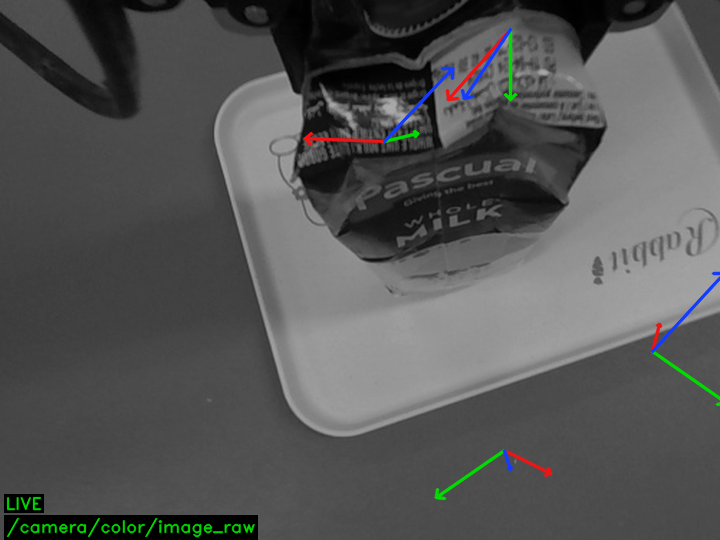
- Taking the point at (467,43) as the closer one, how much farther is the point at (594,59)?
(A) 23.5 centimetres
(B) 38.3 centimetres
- A
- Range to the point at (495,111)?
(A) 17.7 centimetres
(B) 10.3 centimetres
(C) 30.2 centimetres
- B
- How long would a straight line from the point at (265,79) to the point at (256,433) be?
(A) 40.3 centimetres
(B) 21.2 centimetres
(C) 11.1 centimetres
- B
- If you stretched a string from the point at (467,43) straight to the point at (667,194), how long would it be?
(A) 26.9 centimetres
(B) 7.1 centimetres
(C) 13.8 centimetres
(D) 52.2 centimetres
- A
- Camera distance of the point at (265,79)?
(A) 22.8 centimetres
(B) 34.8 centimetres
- B
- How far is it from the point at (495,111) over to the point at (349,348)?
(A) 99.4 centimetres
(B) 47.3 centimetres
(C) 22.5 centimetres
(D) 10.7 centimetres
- C
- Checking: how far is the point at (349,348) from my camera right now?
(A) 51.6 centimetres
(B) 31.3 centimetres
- B
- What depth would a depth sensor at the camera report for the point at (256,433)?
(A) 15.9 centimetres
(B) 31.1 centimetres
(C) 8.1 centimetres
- B
